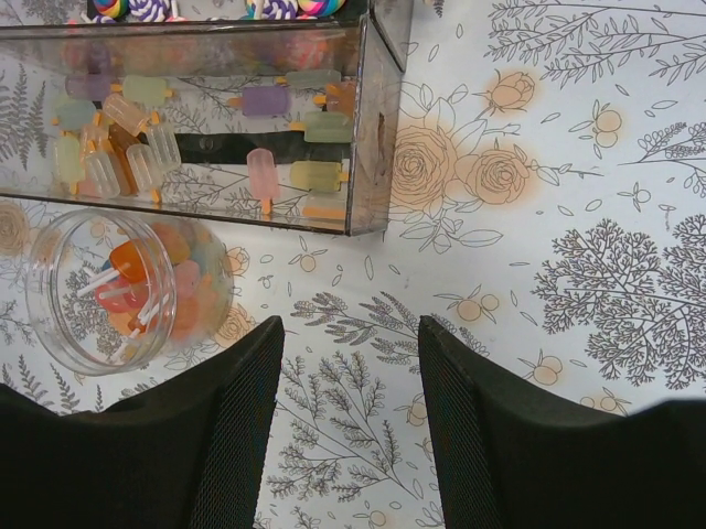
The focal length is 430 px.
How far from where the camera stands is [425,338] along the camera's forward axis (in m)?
0.132

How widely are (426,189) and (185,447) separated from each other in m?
0.179

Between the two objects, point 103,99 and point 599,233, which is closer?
point 599,233

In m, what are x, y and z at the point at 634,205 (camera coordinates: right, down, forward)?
(0.126, -0.029, 0.192)

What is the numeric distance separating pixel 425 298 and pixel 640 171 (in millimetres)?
113

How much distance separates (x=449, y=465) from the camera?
0.326 feet

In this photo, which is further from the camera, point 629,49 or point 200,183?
point 200,183

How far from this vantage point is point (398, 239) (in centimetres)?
22.5

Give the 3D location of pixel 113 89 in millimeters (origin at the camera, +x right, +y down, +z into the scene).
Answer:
(-146, -109, 260)

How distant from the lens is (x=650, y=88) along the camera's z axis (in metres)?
0.187

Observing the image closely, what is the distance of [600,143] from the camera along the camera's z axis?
19.4cm

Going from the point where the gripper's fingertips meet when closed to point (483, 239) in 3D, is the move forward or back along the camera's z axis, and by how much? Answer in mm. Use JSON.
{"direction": "forward", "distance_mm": 63}

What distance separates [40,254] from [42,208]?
31mm

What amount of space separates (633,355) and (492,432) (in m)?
0.169

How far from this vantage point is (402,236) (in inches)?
8.82

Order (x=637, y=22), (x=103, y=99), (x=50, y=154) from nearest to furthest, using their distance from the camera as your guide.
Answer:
(x=637, y=22) → (x=103, y=99) → (x=50, y=154)

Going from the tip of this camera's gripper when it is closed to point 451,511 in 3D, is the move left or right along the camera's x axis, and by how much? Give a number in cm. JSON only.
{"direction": "right", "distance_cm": 2.4}

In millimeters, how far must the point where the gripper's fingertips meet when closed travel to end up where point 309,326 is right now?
98

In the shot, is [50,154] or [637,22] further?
[50,154]

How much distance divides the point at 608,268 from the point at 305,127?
16.4cm

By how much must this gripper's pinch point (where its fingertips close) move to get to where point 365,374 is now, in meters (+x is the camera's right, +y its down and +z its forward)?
(0.008, 0.038, 0.087)

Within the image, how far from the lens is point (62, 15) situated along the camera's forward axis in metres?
0.275

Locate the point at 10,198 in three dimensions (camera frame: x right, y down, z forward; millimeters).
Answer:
(-241, -50, 301)

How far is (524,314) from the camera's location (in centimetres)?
21.0

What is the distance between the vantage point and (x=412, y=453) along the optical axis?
23.3 cm

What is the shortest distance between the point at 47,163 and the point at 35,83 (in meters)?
0.053

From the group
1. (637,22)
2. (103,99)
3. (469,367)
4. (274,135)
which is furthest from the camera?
(103,99)
